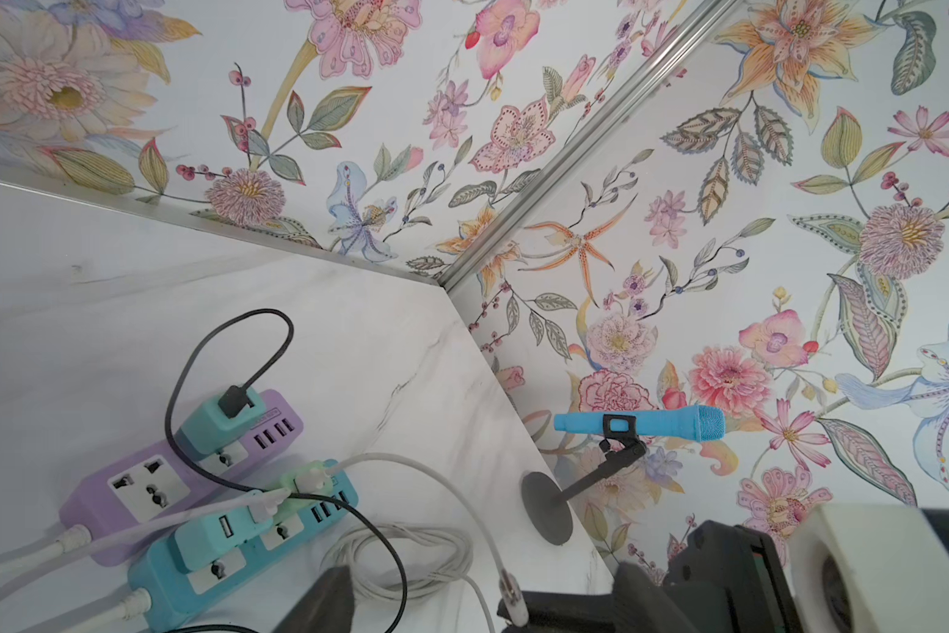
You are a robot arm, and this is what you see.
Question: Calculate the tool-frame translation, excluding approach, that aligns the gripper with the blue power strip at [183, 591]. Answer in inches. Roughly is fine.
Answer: left by 7; down by 6

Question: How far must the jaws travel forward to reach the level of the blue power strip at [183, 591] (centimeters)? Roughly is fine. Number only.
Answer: 10

